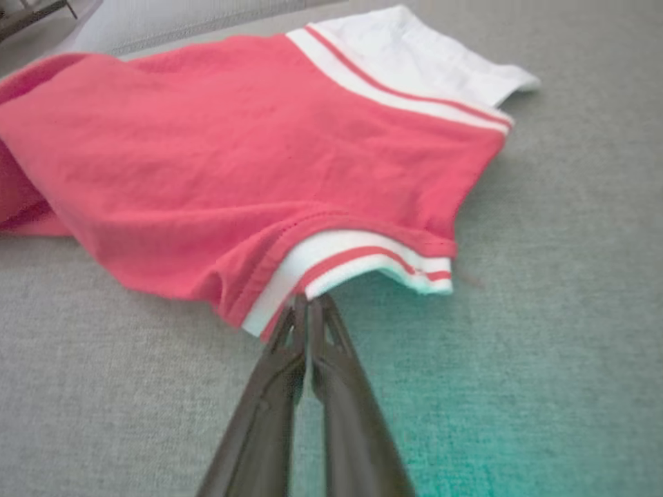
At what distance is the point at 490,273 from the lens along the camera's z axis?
0.129 meters

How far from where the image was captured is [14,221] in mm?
168

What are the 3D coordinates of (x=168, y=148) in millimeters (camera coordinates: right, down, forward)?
(-68, -42, 140)

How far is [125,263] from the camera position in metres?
0.129

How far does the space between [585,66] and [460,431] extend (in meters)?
0.202

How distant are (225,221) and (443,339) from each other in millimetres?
87

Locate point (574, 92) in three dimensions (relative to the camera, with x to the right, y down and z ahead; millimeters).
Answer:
(121, -78, 181)

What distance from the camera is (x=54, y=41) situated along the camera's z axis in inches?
68.76

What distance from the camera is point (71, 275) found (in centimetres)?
15.5

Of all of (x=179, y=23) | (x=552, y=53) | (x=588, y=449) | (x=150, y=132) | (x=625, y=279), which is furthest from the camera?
(x=179, y=23)

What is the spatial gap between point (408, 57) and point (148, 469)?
22.9cm

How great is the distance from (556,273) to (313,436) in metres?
0.102

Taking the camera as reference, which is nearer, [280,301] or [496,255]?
[280,301]

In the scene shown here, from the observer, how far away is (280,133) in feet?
0.481

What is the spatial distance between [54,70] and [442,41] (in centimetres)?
24.1

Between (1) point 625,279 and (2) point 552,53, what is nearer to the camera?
(1) point 625,279

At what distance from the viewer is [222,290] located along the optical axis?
0.385 ft

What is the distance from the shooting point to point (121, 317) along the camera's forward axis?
13.9 centimetres

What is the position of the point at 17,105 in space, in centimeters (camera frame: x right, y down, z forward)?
(-14.3, -6.6, 14.5)

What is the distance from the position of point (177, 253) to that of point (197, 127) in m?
0.061

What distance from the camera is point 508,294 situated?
12.4 cm

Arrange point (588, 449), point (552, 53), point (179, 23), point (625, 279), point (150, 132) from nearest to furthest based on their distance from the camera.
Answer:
1. point (588, 449)
2. point (625, 279)
3. point (150, 132)
4. point (552, 53)
5. point (179, 23)
